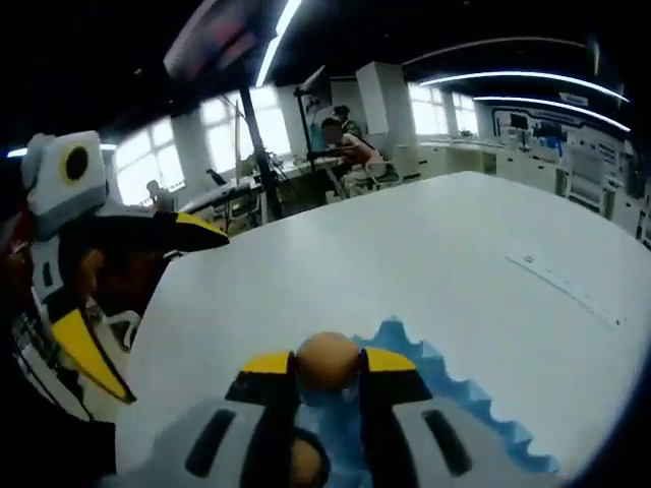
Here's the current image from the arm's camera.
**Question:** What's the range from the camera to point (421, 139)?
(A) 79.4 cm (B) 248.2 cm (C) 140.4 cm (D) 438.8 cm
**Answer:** (D) 438.8 cm

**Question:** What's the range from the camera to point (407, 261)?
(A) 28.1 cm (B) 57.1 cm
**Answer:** (A) 28.1 cm

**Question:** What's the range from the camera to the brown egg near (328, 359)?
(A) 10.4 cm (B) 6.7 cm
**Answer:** (A) 10.4 cm

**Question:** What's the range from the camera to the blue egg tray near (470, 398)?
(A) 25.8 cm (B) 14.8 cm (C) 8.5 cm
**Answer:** (C) 8.5 cm

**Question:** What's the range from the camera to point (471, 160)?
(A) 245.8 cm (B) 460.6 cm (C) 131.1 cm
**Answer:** (A) 245.8 cm

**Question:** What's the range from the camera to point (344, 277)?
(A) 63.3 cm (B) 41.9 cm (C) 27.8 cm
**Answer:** (C) 27.8 cm

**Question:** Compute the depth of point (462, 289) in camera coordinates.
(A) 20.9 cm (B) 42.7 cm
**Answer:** (A) 20.9 cm

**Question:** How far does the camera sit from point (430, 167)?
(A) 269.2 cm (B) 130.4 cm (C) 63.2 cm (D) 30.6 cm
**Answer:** (A) 269.2 cm

